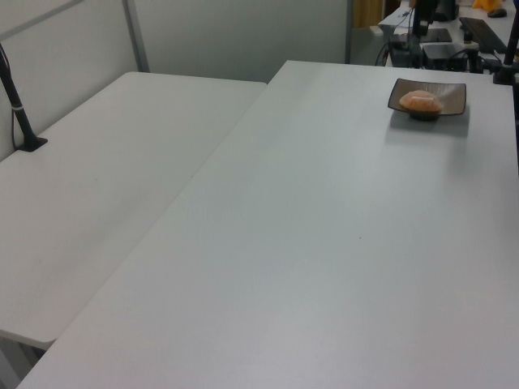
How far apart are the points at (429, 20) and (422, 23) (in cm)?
1.7
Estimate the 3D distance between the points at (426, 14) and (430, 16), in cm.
0.8
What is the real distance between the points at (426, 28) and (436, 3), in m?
0.06
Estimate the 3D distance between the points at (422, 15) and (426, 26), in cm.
3.5
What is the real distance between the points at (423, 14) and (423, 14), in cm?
0.3
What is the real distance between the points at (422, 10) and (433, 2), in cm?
2.7
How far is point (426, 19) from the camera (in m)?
1.14
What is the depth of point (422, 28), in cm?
115.8
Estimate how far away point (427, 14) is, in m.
1.12
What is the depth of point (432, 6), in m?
1.11
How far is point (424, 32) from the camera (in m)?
1.16
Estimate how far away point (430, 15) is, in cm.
111.7
